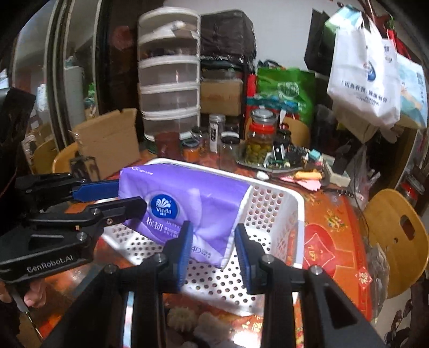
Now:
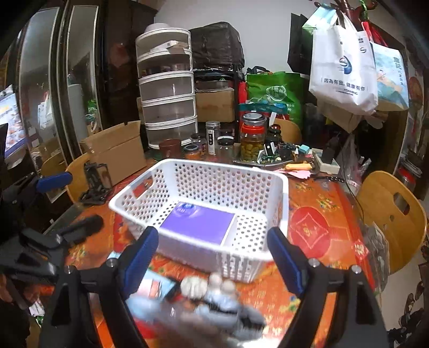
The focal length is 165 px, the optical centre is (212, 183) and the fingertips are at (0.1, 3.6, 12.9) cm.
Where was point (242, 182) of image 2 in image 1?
[248, 196]
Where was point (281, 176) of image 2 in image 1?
[295, 195]
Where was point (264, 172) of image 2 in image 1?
[275, 188]
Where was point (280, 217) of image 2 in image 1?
[291, 246]
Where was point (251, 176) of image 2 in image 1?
[259, 190]
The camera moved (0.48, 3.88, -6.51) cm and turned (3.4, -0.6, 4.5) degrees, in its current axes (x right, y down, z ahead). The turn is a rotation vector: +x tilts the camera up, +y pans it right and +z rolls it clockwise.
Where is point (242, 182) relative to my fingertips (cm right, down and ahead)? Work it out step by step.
In image 1: (248, 196)
Lens distortion: small
With the camera's turn undone = (248, 196) rotated by (-3.4, 0.6, -4.5) degrees = (251, 203)
Shift in y = 203 - 182 = 21 px
Pixels from centre = 203 - 183 = 20 px
Depth = (focal length * move down - pixels from centre * move ahead) / shift = (165 * 3.88 - 20 * (-6.51)) / 21 = (640.2 - (-130.2)) / 21 = 770.4 / 21 = 36.7 cm
Right of the camera = (x - centre x) * depth / focal length = (242 - 212) * 36.7 / 165 = 6.7 cm
Down from the camera = (y - centre y) * depth / focal length = (182 - 183) * 36.7 / 165 = -0.2 cm
From the fingertips = (right, down, depth) - fingertips = (6.7, -0.2, 36.7) - (0.1, 3.6, 12.9) = (6.6, -3.8, 23.8) cm
Between the fingers? no
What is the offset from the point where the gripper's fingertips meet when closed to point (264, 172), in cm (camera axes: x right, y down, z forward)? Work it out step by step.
In image 1: (275, 188)
Lens distortion: small
With the camera's turn undone = (275, 188) rotated by (-3.4, 0.6, -4.5) degrees = (278, 193)
Shift in y = 193 - 172 = 21 px
Pixels from centre = 193 - 183 = 10 px
Depth = (focal length * move down - pixels from centre * move ahead) / shift = (165 * 3.88 - 10 * (-6.51)) / 21 = (640.2 - (-65.1)) / 21 = 705.3 / 21 = 33.6 cm
Right of the camera ≈ 11.0 cm
Down from the camera ≈ -2.3 cm
From the fingertips = (right, down, depth) - fingertips = (11.0, -2.3, 33.6) - (0.1, 3.6, 12.9) = (10.9, -5.9, 20.7) cm
Between the fingers? no
